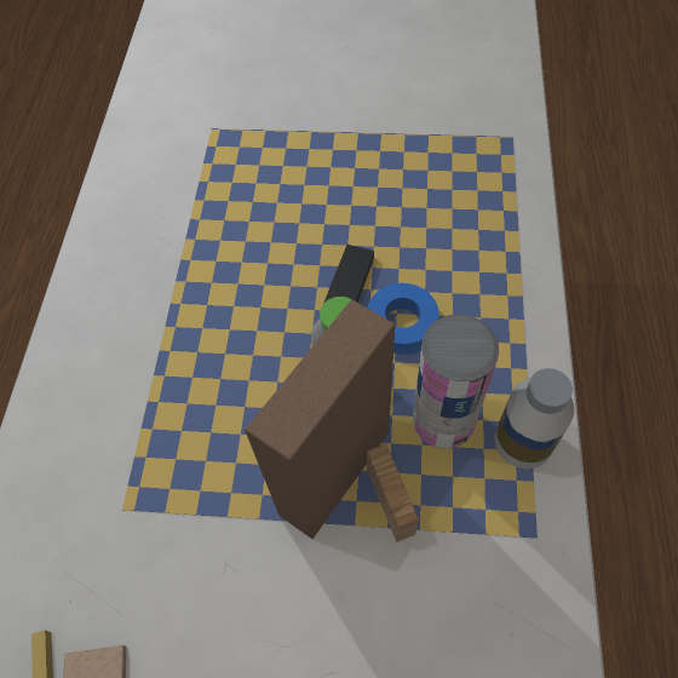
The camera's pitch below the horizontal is 60°.
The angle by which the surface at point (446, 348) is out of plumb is 90°.
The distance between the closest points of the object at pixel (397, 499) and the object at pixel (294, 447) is 0.3cm.
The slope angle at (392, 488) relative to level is 0°.
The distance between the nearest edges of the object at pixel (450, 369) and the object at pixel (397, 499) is 3.7cm.
